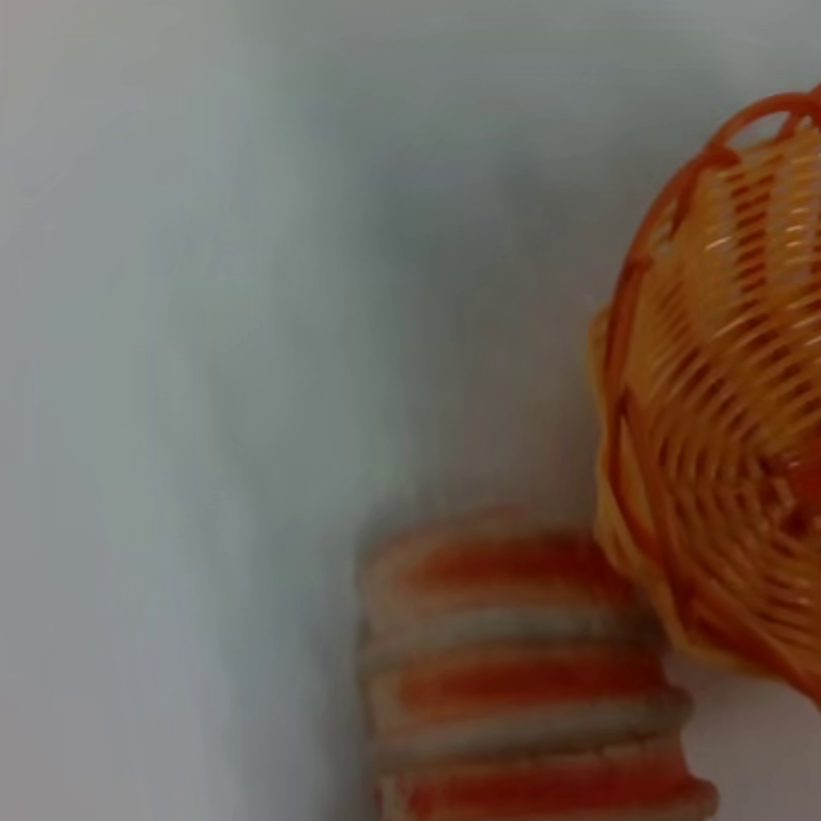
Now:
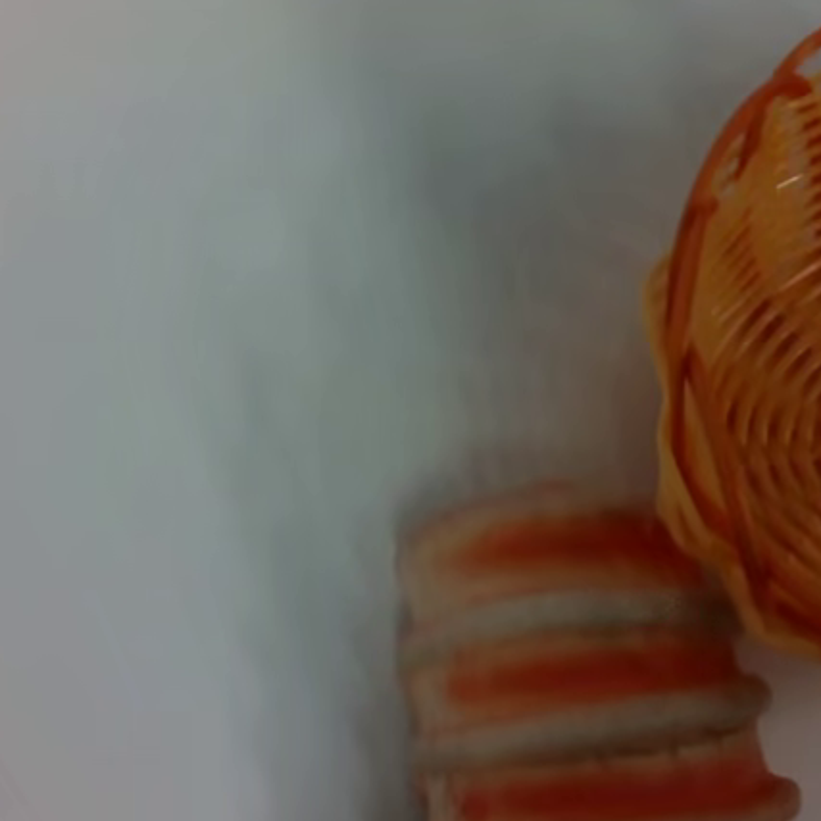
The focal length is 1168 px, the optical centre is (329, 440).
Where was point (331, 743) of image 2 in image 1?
[293, 745]
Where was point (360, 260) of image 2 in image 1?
[325, 303]
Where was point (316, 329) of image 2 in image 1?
[284, 366]
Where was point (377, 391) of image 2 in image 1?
[339, 423]
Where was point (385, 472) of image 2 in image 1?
[345, 497]
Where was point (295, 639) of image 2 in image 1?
[261, 649]
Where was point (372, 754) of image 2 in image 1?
[330, 755]
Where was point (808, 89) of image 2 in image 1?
[736, 161]
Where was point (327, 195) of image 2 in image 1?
[295, 243]
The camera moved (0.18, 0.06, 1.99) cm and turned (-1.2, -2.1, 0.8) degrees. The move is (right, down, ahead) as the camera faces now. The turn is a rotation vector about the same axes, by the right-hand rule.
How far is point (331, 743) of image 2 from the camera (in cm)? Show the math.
In image 1: (293, 745)
Lens distortion: small
Without the rotation = (293, 745) rotated by (1.2, 2.1, -0.8) degrees = (340, 719)
Disparity in y = 719 - 743 = -24 px
Pixels from centre = 719 - 440 = 279 px
Depth = (focal length * move down - pixels from centre * move ahead) / disparity = (1168 * 0.06 - 279 * 1.99) / (-24) = (70.08 - 555.21) / (-24) = -485.13 / (-24) = 20.2 cm
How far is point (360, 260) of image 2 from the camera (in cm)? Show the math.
In image 1: (325, 303)
Lens distortion: small
Without the rotation = (325, 303) rotated by (1.2, 2.1, -0.8) degrees = (366, 278)
Disparity in y = 278 - 260 = 18 px
Pixels from centre = 278 - 440 = -162 px
Depth = (focal length * move down - pixels from centre * move ahead) / disparity = (1168 * 0.06 - (-162) * 1.99) / 18 = (70.08 - (-322.38)) / 18 = 392.46 / 18 = 21.8 cm
